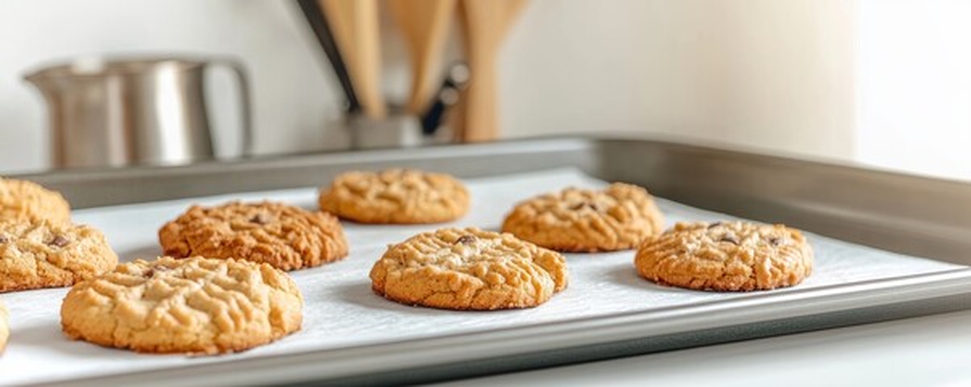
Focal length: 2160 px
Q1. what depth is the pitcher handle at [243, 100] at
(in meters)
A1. It's roughly 1.167 meters from the lens.

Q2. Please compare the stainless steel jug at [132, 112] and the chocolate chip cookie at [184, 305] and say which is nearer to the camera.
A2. That's the chocolate chip cookie.

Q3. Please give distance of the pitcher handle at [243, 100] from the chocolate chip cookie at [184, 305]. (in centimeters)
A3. Looks like 38.6 centimeters.

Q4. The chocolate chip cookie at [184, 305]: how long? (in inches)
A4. Around 3.5 inches long.

